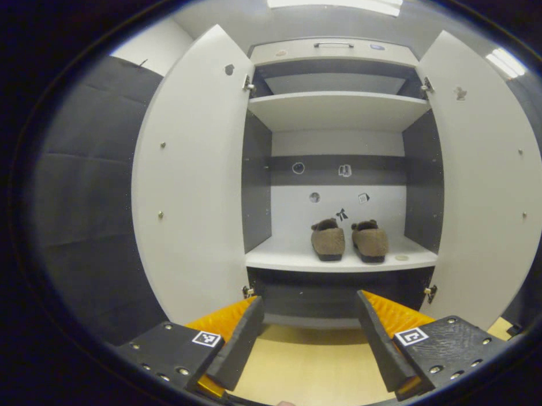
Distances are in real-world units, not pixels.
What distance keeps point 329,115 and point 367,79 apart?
0.798 ft

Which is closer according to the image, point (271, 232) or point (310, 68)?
point (310, 68)

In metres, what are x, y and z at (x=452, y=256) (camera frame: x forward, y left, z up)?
(0.230, -0.379, -0.136)

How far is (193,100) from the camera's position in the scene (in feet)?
0.806

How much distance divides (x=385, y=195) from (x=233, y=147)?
524mm

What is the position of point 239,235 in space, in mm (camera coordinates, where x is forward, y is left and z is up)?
(434, 77, -88)

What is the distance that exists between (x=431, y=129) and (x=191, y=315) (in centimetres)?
70.6

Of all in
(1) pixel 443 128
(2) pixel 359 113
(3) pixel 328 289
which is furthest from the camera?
(3) pixel 328 289

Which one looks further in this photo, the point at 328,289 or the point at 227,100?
the point at 328,289

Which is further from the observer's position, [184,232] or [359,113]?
[359,113]

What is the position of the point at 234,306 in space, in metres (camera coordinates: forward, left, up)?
(0.129, 0.034, -0.096)

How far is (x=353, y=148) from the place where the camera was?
0.576 meters

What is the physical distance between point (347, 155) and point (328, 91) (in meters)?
0.289

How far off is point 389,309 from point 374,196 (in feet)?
1.838

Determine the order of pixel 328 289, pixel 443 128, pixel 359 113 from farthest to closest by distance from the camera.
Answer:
pixel 328 289
pixel 359 113
pixel 443 128

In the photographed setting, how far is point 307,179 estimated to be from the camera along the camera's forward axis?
632mm

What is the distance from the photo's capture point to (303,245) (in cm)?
54.7

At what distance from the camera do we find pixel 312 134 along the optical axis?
615mm

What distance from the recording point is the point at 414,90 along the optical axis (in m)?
0.324

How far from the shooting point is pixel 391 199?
547 mm

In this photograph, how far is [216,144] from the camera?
13.06 inches

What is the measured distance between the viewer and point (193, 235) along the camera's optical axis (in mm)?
281

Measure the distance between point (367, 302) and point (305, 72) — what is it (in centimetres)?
68.2
